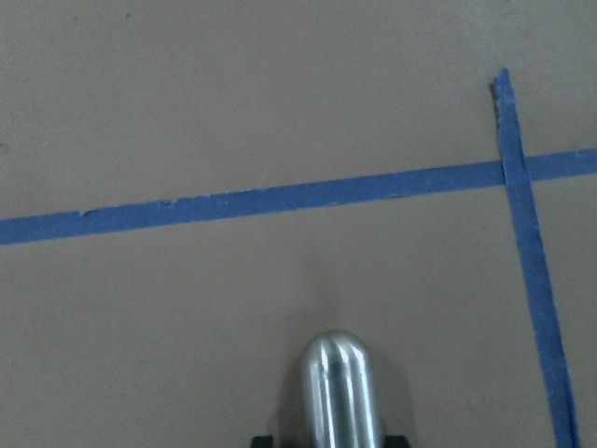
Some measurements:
- Point column 152, row 389 — depth? (Unit: mm) Format: JSON
- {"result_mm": 157}
- What's the straight distance from point column 577, row 74 over to point column 152, row 389? (Unit: mm) Format: JSON
- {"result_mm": 205}
- how far point column 223, row 118 from point column 505, row 90
(Unit: mm) Format: JSON
- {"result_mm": 112}
- Guess how far point column 442, row 315 is from the lens. (Unit: mm) Format: JSON
- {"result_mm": 161}
- Find out if point column 200, row 397 is farther than 300 mm from the camera
Format: JSON
- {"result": false}
- distance camera point column 462, row 231
(Unit: mm) Format: JSON
- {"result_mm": 165}
